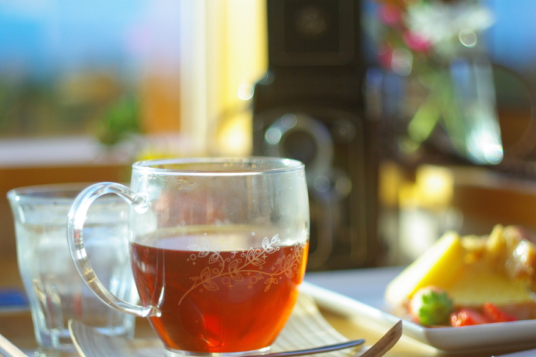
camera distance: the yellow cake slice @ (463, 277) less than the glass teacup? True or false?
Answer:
false
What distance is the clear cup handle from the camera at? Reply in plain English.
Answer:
51.6 cm, roughly.
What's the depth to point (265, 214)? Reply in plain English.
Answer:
53.0 cm from the camera.
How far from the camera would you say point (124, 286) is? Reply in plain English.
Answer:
Approximately 59.4 cm.
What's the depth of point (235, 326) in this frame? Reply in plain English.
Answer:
About 53.2 cm.
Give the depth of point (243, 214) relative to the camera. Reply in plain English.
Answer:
It's about 52.6 cm away.
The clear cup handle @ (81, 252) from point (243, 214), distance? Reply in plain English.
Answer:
The distance is about 7.9 cm.
